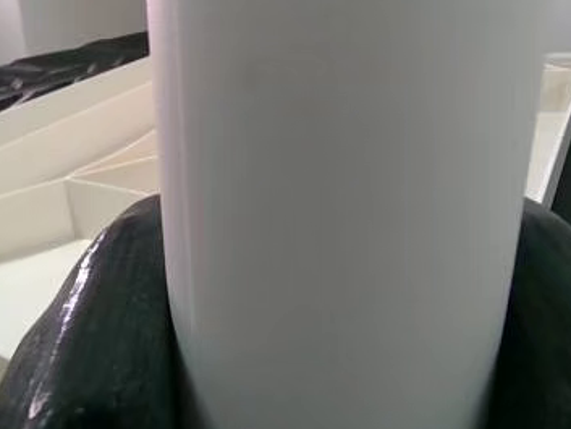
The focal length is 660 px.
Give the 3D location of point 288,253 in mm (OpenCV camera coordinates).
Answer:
(0, 3, 57)

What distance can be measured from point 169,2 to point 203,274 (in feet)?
0.081

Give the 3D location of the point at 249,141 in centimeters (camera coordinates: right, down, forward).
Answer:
(-0.3, -0.6, 5.5)

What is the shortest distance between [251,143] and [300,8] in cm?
1.2

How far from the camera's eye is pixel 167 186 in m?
0.062

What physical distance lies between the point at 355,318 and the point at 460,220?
0.041ft

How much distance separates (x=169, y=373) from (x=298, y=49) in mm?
34

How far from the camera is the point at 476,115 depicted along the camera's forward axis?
5.6 cm

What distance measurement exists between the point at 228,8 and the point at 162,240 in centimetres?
2.9

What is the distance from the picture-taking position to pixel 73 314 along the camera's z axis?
0.204ft

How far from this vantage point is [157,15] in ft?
0.191

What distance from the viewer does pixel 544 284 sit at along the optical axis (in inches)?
2.58

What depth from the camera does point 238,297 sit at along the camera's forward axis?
0.194ft

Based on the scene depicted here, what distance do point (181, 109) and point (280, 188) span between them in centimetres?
1.2

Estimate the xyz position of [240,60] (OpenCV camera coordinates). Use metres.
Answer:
(-0.004, -0.013, 0.054)

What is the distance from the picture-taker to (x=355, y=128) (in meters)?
0.054

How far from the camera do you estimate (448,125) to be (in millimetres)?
55

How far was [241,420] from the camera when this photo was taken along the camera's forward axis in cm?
6.4
